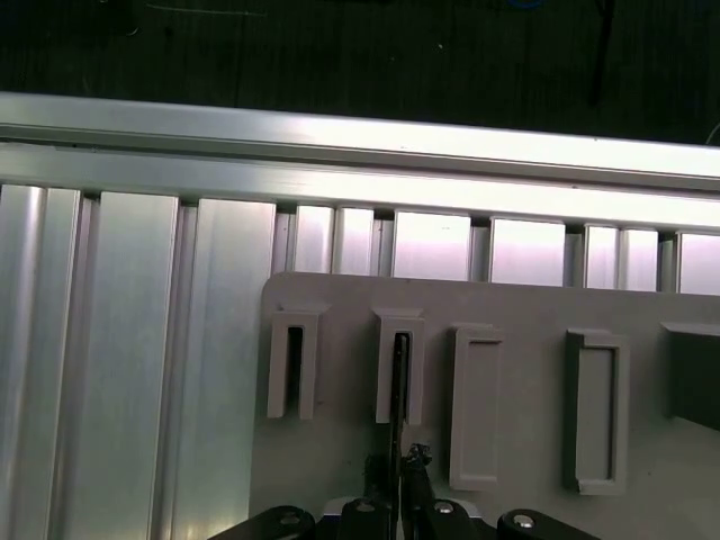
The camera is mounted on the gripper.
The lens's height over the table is eighteen centimetres.
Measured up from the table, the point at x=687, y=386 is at two centimetres.
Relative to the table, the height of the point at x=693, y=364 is two centimetres.
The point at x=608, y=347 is two centimetres above the table.
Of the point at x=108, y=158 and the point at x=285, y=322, the point at x=285, y=322 is higher.
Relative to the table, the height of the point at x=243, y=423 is zero centimetres.
